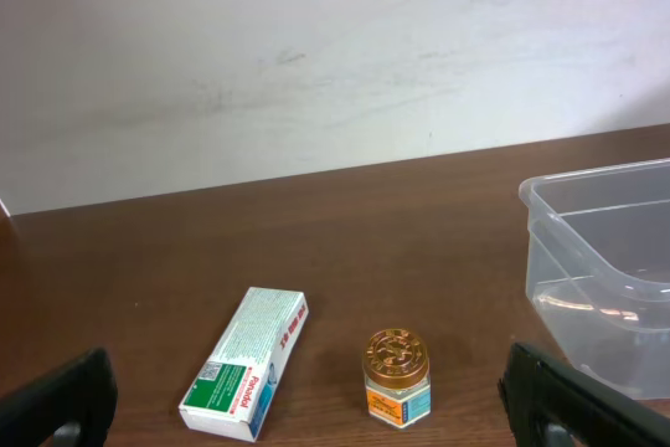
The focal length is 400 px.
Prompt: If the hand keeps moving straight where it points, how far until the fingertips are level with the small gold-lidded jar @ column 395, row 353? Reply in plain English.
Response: For the fingertips to be even with the small gold-lidded jar @ column 395, row 353, the arm must advance 11.2 centimeters.

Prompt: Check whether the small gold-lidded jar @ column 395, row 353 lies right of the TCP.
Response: Yes.

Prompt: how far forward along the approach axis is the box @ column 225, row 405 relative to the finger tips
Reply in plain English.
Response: The box @ column 225, row 405 lies ahead of the gripper tips, along the gripper axis, by 10.5 centimeters.

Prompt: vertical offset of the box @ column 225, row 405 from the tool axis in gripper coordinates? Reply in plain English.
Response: In the end effector's frame, the vertical correction needed to align with the box @ column 225, row 405 is 14.0 centimeters down.

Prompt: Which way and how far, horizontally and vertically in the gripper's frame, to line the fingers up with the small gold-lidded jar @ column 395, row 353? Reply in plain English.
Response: To line the gripper up with the small gold-lidded jar @ column 395, row 353 in its own frame, it should move 4.9 centimeters to the right and 10.3 centimeters down.

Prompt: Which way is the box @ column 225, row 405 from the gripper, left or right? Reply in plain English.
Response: To center on the box @ column 225, row 405, the arm must translate left.

